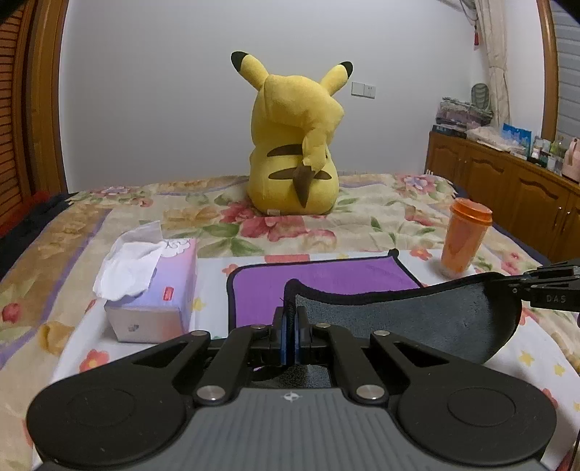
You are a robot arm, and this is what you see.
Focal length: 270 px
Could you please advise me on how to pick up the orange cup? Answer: Grip it gently around its sides and keep it upright while lifting.
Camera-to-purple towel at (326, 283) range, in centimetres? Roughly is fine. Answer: 39
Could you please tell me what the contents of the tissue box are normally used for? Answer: Wiping the nose or face
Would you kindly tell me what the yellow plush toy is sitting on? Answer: The floral bedspread
